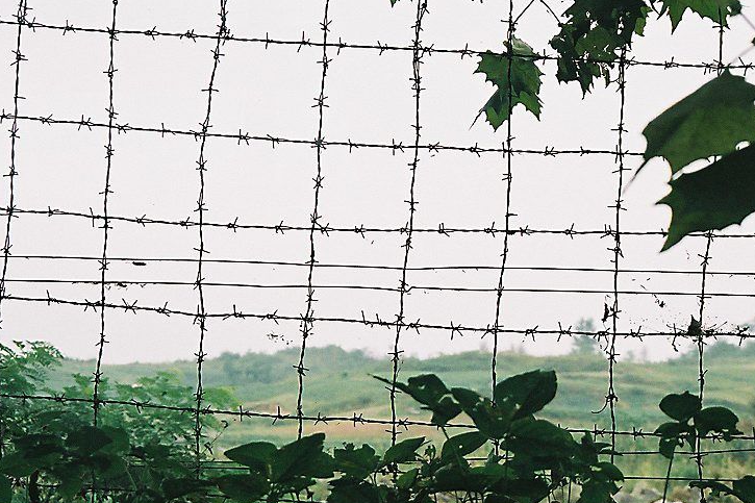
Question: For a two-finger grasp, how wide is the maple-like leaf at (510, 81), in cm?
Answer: 9.6 centimeters

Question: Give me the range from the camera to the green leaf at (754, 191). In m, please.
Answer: 1.257 meters

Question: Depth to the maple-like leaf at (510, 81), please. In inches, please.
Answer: 82.0 inches

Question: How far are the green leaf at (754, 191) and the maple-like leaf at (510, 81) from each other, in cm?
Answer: 87.0 centimeters

